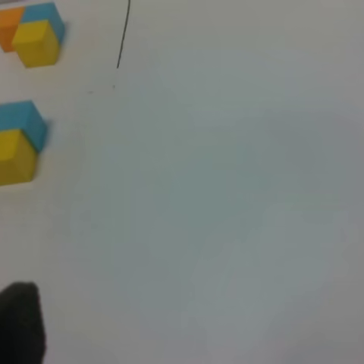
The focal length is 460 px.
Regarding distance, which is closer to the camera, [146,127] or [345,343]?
[345,343]

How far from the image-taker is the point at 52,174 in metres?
0.477

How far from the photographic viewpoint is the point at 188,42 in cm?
57.2

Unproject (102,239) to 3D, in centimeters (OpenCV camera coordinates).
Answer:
(-7.2, 5.2, 41.8)

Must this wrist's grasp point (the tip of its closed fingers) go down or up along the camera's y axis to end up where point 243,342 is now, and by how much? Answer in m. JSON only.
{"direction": "down", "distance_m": 0.087}

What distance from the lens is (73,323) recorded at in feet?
1.219

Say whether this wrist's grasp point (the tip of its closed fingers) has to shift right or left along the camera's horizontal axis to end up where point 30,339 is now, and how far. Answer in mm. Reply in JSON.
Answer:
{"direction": "left", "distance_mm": 42}

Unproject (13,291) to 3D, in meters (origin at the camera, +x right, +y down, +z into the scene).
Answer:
(-0.040, 0.026, 0.109)

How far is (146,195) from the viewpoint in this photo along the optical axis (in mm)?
439

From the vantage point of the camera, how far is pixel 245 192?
0.421 m

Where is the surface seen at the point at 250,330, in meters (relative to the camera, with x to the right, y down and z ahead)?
(0.052, 0.111, 0.344)

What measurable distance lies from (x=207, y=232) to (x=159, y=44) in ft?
0.935

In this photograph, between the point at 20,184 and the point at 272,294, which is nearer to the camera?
the point at 272,294

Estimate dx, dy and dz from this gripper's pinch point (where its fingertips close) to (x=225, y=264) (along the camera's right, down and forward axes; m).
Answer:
(0.031, 0.037, 0.261)

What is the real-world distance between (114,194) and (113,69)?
0.629 feet

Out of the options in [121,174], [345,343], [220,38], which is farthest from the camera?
[220,38]

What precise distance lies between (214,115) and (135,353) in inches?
10.01

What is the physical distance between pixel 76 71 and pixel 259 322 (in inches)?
15.13

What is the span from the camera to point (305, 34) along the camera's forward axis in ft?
1.773

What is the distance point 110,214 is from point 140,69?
0.683ft

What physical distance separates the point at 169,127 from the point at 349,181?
0.191m

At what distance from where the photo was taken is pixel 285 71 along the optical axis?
0.509 metres

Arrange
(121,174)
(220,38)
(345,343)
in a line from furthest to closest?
1. (220,38)
2. (121,174)
3. (345,343)

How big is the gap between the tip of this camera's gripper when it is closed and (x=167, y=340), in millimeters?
248

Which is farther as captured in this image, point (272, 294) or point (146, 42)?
point (146, 42)

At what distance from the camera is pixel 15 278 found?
41.0 cm

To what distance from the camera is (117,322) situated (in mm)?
366
